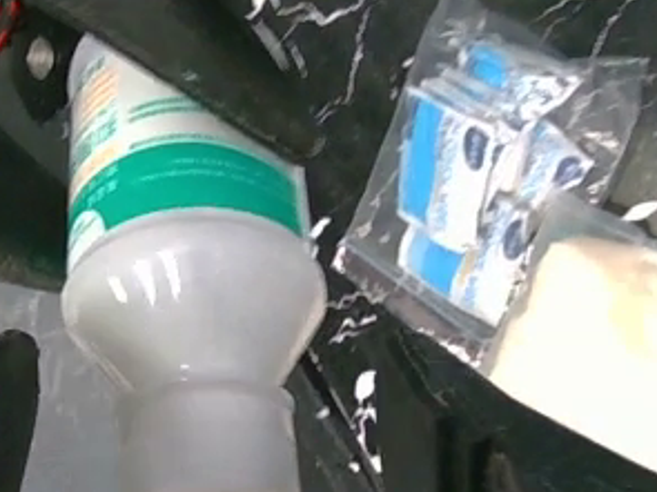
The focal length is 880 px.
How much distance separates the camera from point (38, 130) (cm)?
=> around 47.1cm
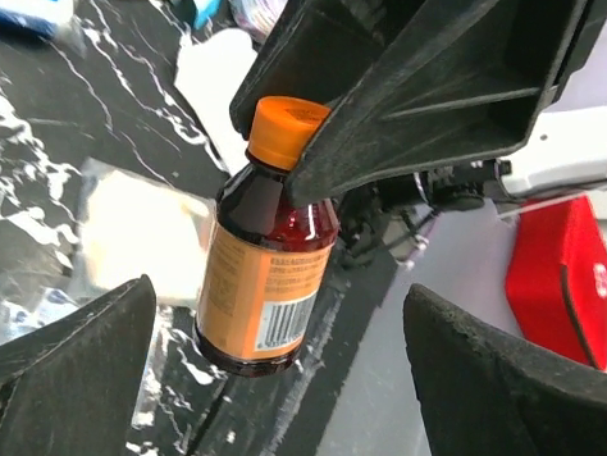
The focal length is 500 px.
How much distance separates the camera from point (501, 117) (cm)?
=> around 16.4cm
